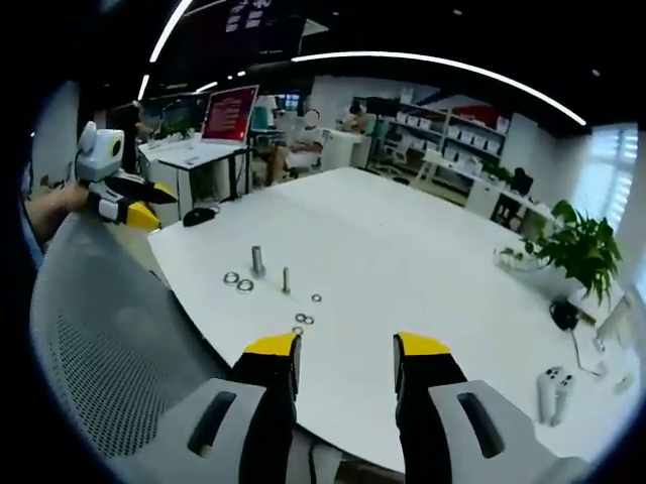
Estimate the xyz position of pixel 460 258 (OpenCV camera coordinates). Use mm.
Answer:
(389, 55, 601)

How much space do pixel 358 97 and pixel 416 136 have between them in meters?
1.89

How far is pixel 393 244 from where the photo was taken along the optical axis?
611mm

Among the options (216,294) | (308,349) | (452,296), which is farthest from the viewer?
(452,296)

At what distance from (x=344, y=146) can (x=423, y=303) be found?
374.5 cm

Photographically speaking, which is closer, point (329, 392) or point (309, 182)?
point (329, 392)

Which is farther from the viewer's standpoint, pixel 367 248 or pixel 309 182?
pixel 309 182

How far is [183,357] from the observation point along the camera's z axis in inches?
9.25

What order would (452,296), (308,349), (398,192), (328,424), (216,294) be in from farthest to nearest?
(398,192) → (452,296) → (216,294) → (308,349) → (328,424)

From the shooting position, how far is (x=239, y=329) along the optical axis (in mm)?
311

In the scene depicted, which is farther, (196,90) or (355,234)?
(196,90)

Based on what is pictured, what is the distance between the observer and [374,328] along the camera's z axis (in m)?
0.36

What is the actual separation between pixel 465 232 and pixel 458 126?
488.9 cm

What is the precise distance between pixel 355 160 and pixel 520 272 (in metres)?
3.99

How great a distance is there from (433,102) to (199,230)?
5.79m

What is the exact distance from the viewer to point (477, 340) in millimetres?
342

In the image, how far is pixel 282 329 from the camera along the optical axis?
0.33m

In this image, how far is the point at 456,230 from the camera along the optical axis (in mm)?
777

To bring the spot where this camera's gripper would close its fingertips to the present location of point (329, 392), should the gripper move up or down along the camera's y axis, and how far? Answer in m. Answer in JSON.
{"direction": "down", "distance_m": 0.161}

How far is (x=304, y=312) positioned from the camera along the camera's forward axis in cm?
37.1

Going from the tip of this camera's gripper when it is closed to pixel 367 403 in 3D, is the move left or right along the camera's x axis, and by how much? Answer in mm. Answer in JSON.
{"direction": "right", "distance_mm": 31}

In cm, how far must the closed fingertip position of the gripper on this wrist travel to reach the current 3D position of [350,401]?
20.5

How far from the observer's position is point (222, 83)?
148.73 inches

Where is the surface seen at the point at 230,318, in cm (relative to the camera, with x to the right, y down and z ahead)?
(-19.1, 13.6, 32.5)

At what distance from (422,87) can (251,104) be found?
18.145 feet

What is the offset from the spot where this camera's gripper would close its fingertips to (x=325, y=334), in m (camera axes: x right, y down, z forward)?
(-0.033, 0.102, 0.210)

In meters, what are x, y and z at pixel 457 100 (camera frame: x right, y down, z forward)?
(2.939, -3.490, 3.797)
